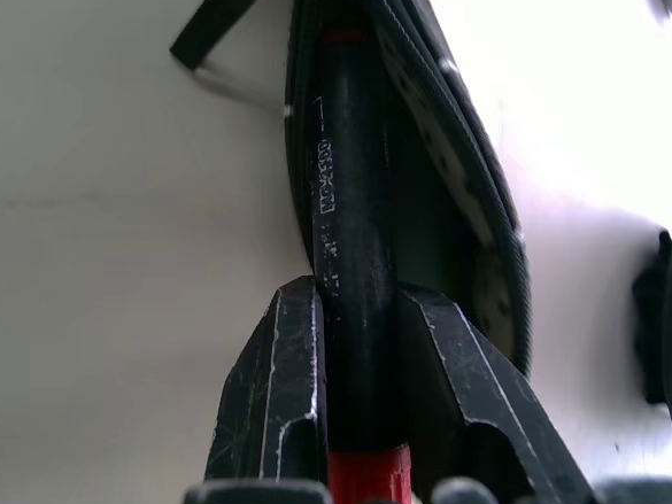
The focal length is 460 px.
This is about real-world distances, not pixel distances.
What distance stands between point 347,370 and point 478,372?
2.7cm

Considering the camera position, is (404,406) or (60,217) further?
(60,217)

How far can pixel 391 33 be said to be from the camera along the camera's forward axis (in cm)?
9.1

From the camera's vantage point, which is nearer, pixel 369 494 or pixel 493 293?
pixel 369 494

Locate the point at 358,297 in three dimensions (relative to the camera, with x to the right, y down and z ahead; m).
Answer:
(0.004, 0.009, 0.089)

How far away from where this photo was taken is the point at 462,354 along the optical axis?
2.66 inches

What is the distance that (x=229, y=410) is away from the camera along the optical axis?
60 mm

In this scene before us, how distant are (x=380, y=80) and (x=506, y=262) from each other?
0.166ft

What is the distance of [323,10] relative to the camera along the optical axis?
10.0 cm

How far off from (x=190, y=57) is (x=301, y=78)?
0.050 m

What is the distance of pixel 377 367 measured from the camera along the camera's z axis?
0.275 ft

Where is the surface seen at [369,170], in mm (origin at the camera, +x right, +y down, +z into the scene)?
(7, -18, 98)

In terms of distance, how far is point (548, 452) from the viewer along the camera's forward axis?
2.26 inches

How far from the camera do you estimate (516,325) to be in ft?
0.310

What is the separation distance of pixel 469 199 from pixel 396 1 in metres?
0.045

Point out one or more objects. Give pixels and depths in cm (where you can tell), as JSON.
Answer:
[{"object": "dark pull strap", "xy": [219, 18]}, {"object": "red marker", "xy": [353, 231], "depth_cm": 9.4}]

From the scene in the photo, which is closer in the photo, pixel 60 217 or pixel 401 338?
pixel 401 338

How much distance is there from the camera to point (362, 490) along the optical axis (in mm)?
79
